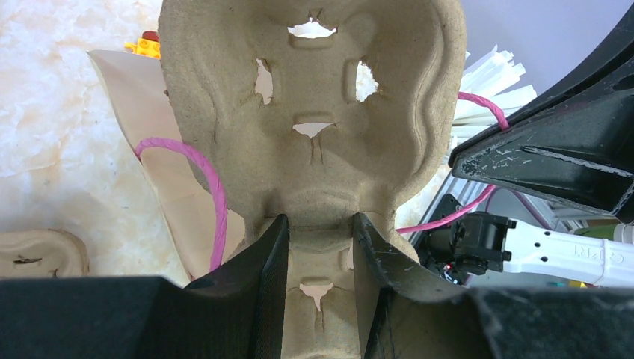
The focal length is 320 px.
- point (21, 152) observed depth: 35.9 cm
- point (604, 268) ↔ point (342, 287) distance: 39.7 cm
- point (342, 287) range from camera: 16.7 cm
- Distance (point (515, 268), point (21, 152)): 62.2 cm
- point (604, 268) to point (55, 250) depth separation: 6.3 cm
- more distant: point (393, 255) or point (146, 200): Point (146, 200)
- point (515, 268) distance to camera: 43.2 cm
